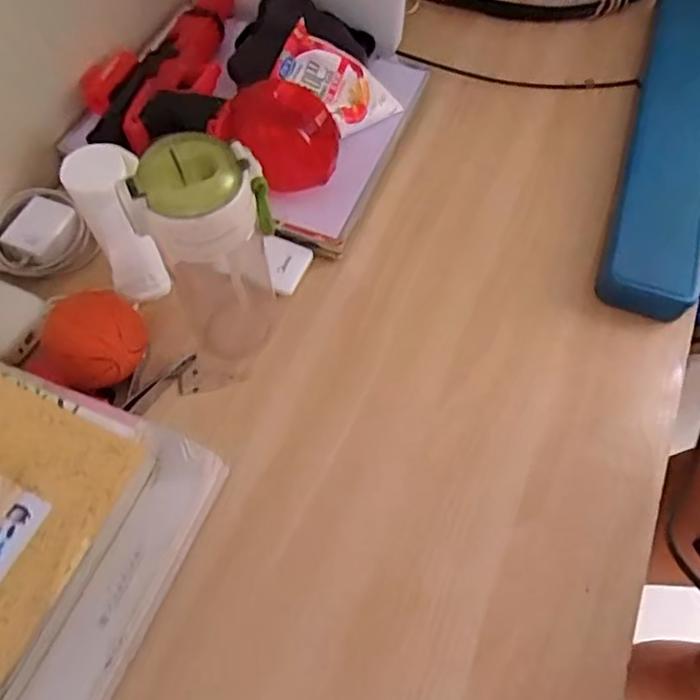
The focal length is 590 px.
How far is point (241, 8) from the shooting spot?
68.2 cm

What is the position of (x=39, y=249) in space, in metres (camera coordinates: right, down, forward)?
(-0.270, -0.087, 0.516)

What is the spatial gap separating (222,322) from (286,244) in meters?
0.09

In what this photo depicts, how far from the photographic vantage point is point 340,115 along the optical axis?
55.2 cm

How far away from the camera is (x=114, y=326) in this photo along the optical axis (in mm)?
440

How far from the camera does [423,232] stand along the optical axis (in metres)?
0.57

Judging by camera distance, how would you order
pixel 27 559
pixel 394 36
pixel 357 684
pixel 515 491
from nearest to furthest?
pixel 27 559, pixel 357 684, pixel 515 491, pixel 394 36

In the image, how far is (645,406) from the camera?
0.48 meters

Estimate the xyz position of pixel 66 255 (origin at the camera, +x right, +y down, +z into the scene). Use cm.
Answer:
(-25.0, -8.3, 52.2)

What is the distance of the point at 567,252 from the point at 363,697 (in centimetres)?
41.3

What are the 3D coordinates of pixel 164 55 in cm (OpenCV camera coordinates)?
(-17.9, -28.5, 57.3)

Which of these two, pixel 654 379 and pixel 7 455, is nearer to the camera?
pixel 7 455

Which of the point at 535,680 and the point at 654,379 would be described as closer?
the point at 535,680

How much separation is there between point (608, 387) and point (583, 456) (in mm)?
65

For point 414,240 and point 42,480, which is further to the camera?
point 414,240

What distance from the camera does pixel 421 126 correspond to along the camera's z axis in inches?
24.33

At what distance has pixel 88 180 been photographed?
430 mm

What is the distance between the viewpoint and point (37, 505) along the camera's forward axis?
346mm

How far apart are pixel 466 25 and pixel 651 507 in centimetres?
57.0

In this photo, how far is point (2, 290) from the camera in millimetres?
498

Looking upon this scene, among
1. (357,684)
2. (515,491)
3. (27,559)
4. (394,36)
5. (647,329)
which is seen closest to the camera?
(27,559)

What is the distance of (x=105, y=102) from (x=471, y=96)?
0.38 meters

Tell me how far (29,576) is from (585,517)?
14.77 inches
